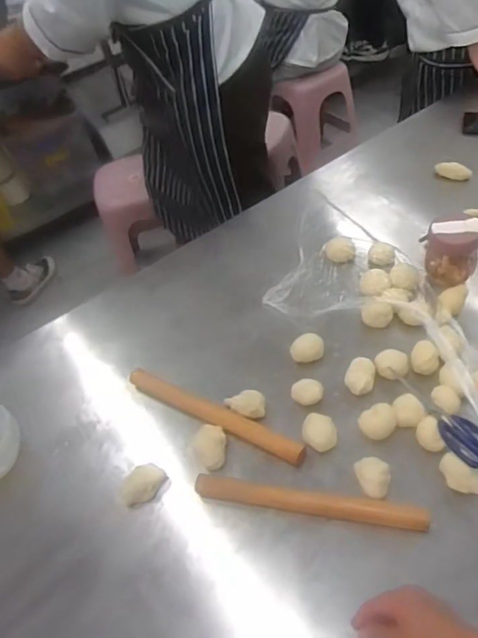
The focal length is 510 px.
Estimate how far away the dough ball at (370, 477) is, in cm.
65.5
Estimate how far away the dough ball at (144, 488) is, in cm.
68.0
